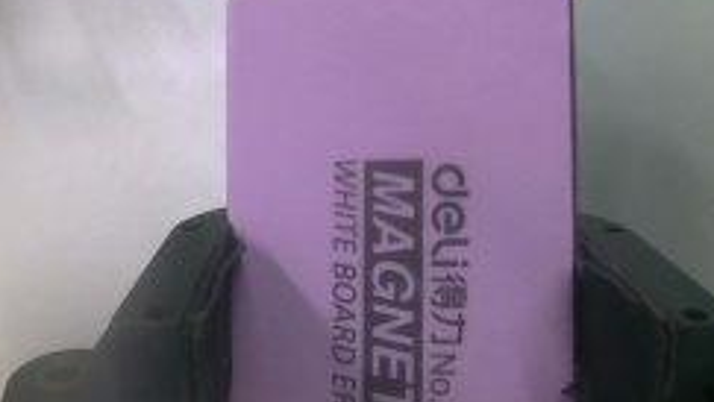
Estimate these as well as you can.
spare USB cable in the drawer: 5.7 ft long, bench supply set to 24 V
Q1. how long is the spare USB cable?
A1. The spare USB cable is 5.7 ft long.

Q2. I'd like to know the distance between the spot at pixel [80, 16] and the purple rectangular magnetic whiteboard eraser at pixel [398, 203].
A2. 25.6 cm

Q3. Depth estimate for the spot at pixel [210, 4], please.
A3. 28.6 cm

Q4. Which is farther from the spot the photo was taken from, the spot at pixel [183, 51] or the purple rectangular magnetic whiteboard eraser at pixel [398, 203]?
A4. The spot at pixel [183, 51]

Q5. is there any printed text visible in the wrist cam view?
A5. Yes, there's printed text.

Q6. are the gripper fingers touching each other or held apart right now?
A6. The fingers are held apart, one on each side of the object.

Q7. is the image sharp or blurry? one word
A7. Blurry

